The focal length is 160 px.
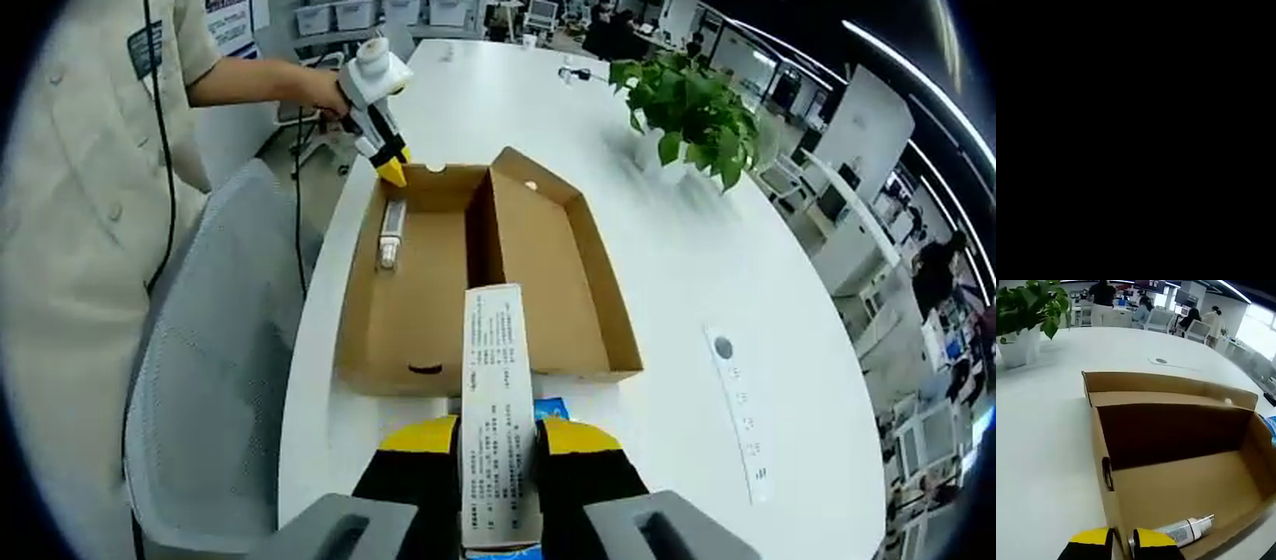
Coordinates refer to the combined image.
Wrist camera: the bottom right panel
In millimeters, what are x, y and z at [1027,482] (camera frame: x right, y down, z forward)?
(-145, 77, 168)

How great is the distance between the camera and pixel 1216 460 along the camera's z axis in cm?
25.7

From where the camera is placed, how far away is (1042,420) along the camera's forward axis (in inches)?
9.95

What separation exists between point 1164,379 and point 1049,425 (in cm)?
24.8

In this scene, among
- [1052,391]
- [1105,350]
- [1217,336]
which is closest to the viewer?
[1052,391]

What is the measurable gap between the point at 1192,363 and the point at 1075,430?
22.44 inches

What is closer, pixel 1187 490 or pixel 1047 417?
pixel 1187 490

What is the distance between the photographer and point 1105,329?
0.85 metres

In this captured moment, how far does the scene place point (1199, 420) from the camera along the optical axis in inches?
8.83

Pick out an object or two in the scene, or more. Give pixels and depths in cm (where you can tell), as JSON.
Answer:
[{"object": "brown cardboard shoe box", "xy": [1178, 484], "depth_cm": 21.0}, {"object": "potted plant", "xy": [1016, 318]}, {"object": "white tube", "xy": [1182, 530], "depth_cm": 13.6}]

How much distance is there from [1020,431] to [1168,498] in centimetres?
25.7

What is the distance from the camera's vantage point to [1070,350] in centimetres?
51.4

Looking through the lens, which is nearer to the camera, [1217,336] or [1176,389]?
[1176,389]

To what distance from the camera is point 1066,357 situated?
18.26 inches

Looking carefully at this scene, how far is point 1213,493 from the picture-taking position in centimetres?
20.8

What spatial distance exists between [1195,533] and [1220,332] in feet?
12.70

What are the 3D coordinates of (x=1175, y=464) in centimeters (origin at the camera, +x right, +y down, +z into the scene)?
(6.0, 6.5, 23.3)

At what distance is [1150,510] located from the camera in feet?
0.57
